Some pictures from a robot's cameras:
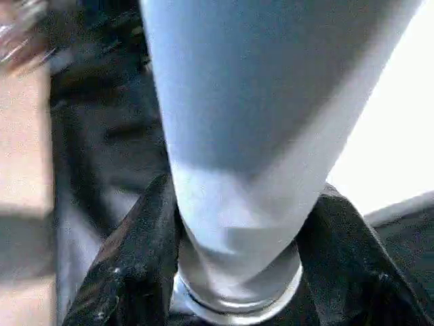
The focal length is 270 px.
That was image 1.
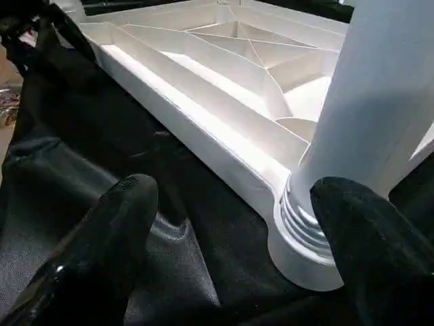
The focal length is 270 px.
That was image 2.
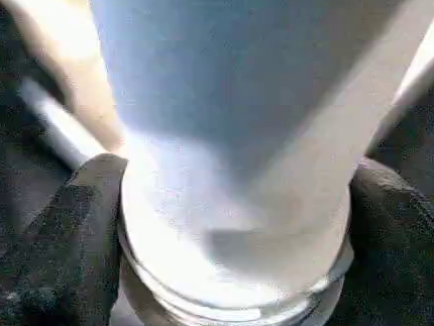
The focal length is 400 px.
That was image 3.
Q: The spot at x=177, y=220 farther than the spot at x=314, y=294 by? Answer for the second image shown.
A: About 4.1 cm further away.
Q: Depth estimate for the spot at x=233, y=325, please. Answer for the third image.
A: Its depth is about 8.9 cm.
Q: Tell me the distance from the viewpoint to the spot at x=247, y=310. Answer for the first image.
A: 10.1 cm.
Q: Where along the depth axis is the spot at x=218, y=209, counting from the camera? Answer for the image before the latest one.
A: Estimated at 22.4 cm.
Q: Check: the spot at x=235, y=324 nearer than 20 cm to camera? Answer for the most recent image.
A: yes
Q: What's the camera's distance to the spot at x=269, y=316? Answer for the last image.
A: It's about 8.9 cm away.
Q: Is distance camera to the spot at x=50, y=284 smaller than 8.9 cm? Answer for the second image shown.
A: yes
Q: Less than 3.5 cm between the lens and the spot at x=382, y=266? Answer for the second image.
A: no
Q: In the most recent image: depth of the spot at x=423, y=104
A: Roughly 21.8 cm from the viewpoint.
